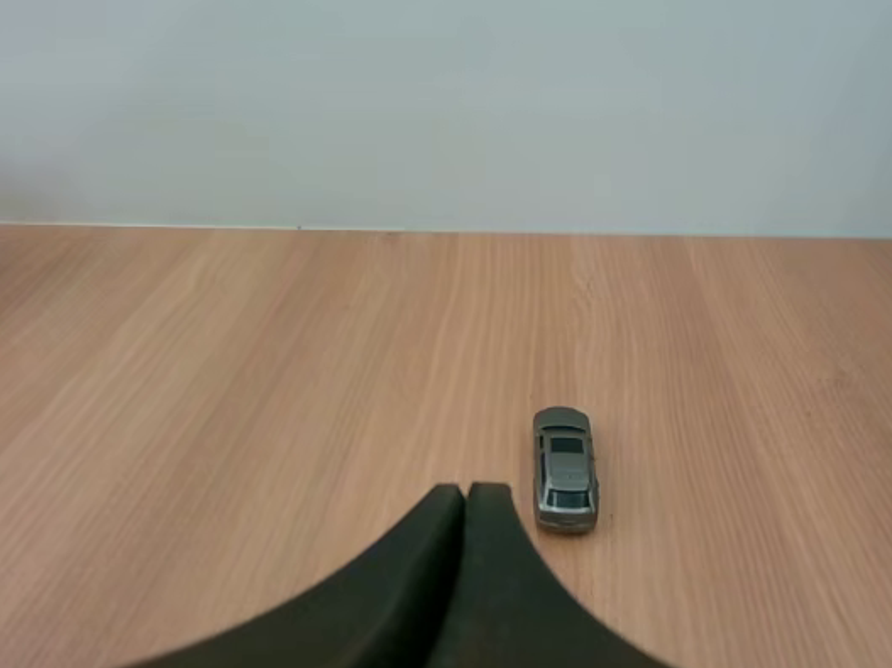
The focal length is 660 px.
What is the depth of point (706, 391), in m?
0.345
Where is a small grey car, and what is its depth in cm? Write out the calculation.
Location: (564, 486)
Opposite edges: (535, 470), (594, 470)
Size in pixels = 594 - 535 = 59 px
Real size: about 2.4 cm
Depth = focal length * real size / size in pixels = 660 * 2.4 / 59 = 26.8 cm
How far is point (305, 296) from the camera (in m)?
0.413
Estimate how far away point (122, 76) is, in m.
0.420
